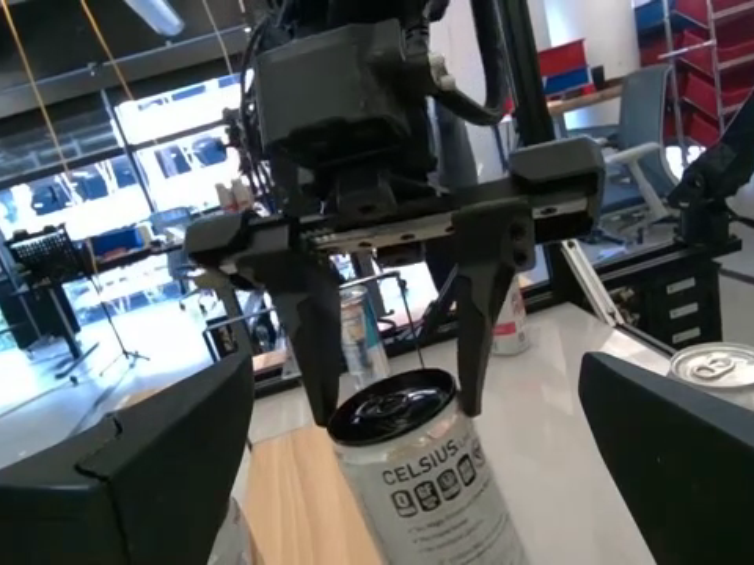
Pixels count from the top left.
Operator: How far does the black-topped can at pixel (415, 468) lie from the point of view of this shot?
Robot: approx. 7.4 in
Operator: Does the ray from the fingers go within 1.7 in of the black-topped can at pixel (415, 468)?
Robot: no
